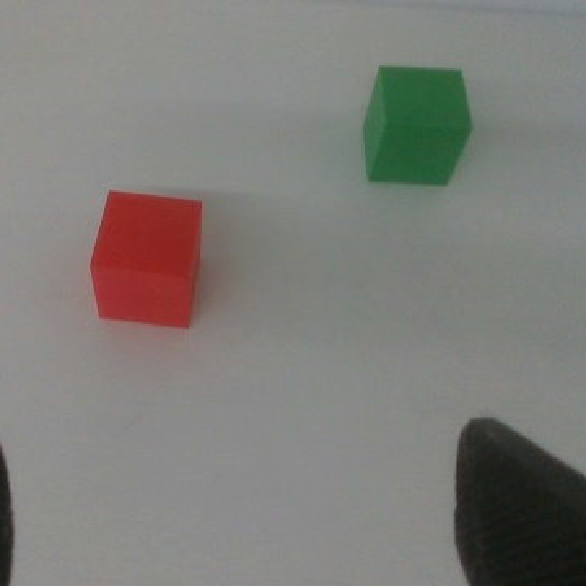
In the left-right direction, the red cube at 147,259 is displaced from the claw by 3.8 cm to the left.
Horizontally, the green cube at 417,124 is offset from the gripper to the right.
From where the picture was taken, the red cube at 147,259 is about 36.9 cm away.
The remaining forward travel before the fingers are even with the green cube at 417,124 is 33.6 cm.
